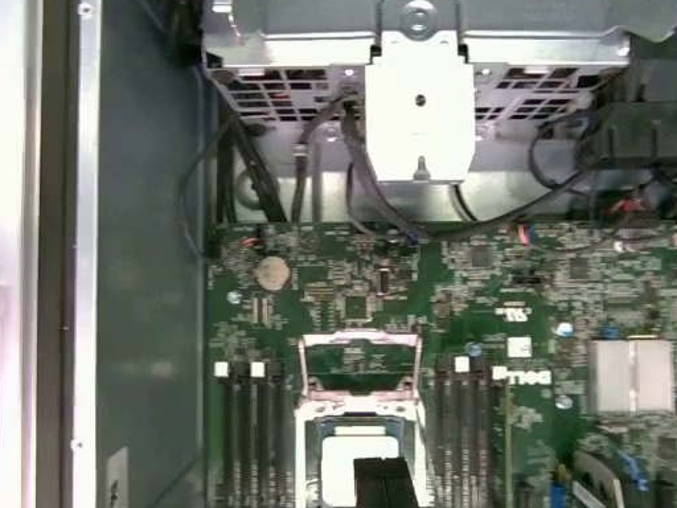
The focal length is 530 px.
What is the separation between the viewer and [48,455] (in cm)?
16.3

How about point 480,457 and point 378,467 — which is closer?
point 378,467

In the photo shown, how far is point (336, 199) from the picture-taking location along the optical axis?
12.89 inches

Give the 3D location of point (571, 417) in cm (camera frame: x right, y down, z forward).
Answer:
(13.8, 9.6, 30.2)

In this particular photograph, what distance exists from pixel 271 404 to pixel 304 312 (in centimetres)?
5.7

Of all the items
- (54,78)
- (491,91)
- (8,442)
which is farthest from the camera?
(8,442)

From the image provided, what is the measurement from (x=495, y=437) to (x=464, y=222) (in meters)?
0.126

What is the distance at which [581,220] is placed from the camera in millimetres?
318

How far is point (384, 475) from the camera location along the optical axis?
0.136 meters

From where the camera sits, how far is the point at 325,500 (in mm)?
298

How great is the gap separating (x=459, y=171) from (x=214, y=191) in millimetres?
164

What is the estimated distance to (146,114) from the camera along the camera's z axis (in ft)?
0.765

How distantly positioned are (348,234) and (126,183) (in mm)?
137

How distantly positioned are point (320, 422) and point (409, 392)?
0.054 metres

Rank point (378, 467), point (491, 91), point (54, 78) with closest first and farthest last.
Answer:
point (378, 467)
point (54, 78)
point (491, 91)

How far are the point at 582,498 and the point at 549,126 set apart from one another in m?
0.203

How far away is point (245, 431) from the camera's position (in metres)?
0.307

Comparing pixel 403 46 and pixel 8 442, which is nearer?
pixel 403 46

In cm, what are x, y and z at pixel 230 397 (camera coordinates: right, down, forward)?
(-6.3, 8.4, 30.7)

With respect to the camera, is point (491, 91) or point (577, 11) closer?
point (577, 11)

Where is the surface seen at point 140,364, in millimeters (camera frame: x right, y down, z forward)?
(-84, 47, 225)

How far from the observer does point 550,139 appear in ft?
1.070

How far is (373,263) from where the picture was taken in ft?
1.022
